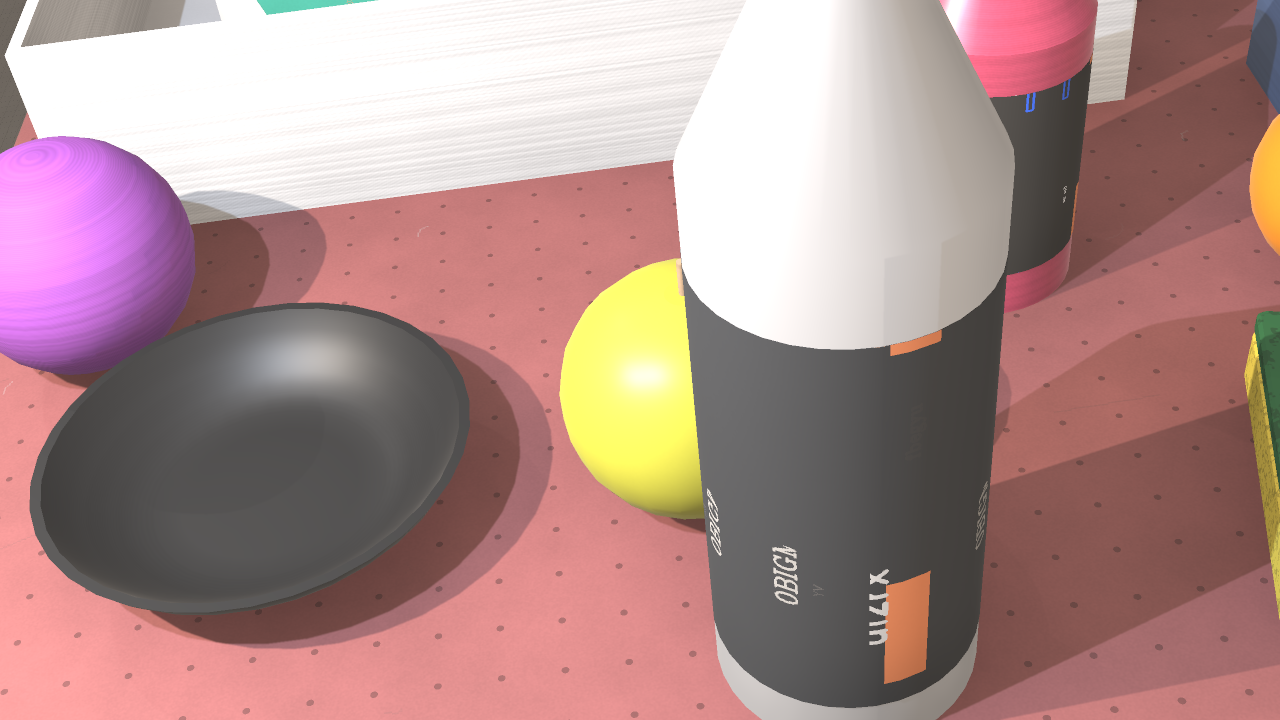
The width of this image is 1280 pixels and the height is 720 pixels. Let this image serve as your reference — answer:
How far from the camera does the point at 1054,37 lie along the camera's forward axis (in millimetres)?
429

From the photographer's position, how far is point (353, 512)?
44.2cm

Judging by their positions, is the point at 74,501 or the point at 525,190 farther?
the point at 525,190

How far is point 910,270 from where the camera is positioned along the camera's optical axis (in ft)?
0.93

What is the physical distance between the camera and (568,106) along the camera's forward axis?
0.55m

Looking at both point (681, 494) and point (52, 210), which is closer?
point (681, 494)

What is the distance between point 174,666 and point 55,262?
0.13m

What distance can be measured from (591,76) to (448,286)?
0.09 metres

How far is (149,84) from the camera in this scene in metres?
0.53

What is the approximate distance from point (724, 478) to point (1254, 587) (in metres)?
0.15

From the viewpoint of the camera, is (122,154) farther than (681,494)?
Yes

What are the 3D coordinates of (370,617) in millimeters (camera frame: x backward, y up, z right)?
(-418, -68, -72)

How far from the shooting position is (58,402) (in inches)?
19.53

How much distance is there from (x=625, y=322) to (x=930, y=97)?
14.3 cm

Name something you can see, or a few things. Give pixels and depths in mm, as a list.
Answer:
- bowl (250,458): 463 mm

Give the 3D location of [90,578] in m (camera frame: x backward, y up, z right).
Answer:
(-0.405, -0.056, -0.141)

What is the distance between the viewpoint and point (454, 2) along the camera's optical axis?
51.8cm

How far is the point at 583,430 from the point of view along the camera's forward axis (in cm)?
40.7
